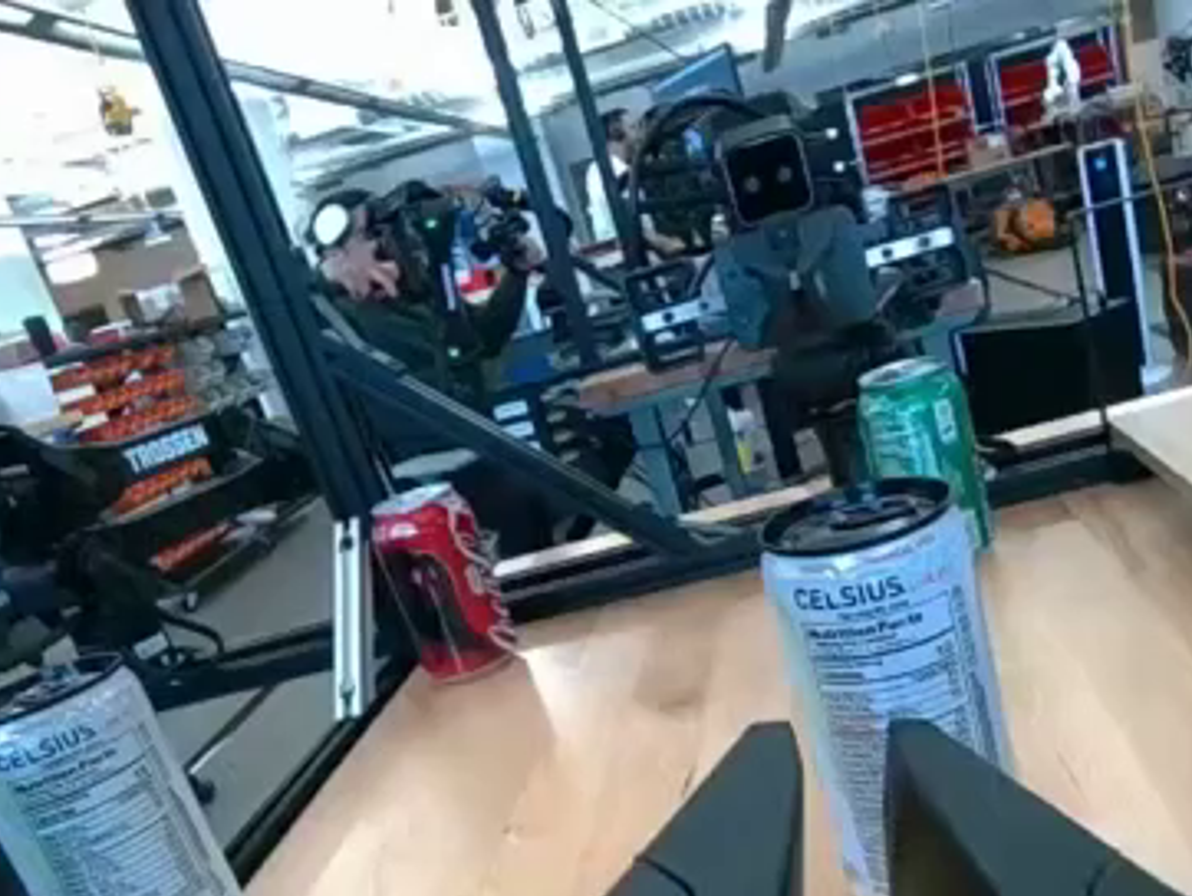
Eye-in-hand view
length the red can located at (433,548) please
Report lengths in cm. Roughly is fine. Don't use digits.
Thirteen centimetres.
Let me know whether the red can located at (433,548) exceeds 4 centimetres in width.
Yes.
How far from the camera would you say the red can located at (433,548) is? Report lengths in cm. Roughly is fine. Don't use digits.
Sixty-eight centimetres.
